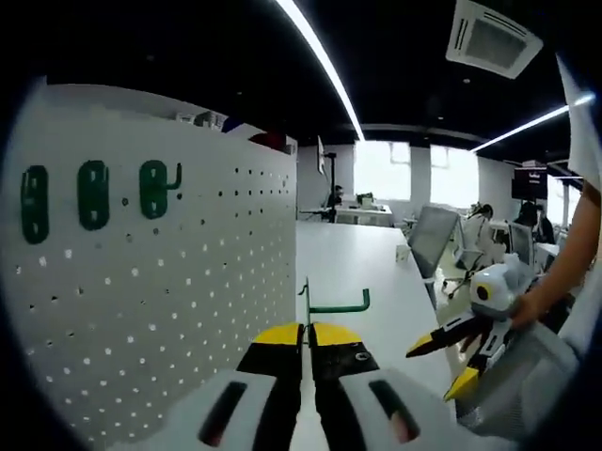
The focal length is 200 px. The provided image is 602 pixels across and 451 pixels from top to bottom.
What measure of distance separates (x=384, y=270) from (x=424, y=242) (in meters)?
0.425

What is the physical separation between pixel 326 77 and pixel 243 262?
3280mm

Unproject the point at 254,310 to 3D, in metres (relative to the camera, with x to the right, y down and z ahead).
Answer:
(-0.071, 0.117, 0.266)

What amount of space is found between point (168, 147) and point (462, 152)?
250.69 inches

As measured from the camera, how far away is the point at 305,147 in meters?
5.149

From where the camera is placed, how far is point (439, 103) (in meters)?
2.551

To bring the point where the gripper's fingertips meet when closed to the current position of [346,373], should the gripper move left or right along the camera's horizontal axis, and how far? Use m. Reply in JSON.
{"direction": "right", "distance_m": 0.017}

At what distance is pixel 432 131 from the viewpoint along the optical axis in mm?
3770

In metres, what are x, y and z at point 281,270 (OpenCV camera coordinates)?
(-0.038, 0.070, 0.340)

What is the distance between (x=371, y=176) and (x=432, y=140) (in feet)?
7.175

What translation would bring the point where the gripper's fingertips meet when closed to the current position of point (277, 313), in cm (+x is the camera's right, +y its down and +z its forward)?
(-4.6, 10.1, 21.1)

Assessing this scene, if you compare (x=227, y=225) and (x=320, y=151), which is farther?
(x=320, y=151)

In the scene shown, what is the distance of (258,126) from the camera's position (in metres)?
3.924

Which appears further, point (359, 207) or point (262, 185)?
point (359, 207)

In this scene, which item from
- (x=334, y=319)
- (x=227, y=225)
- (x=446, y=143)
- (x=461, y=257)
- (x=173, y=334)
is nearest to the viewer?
(x=173, y=334)

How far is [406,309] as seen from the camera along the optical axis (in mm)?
477

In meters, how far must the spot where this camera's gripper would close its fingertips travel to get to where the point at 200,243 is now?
0.113

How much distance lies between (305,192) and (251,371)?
17.309 feet

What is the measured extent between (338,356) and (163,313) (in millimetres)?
151

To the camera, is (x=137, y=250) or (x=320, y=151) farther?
(x=320, y=151)

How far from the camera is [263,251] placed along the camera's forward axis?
28.2cm

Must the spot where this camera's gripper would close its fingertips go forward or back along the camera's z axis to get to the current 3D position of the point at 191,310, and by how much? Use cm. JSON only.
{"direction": "forward", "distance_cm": 3.6}

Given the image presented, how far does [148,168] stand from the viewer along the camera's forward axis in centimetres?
11.0

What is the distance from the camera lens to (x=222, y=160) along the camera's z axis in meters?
0.186

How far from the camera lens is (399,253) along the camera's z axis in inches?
31.77

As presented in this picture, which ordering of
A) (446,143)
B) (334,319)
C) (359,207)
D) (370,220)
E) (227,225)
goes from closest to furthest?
1. (227,225)
2. (334,319)
3. (370,220)
4. (359,207)
5. (446,143)

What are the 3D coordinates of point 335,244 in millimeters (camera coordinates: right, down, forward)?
(185, 89, 1157)
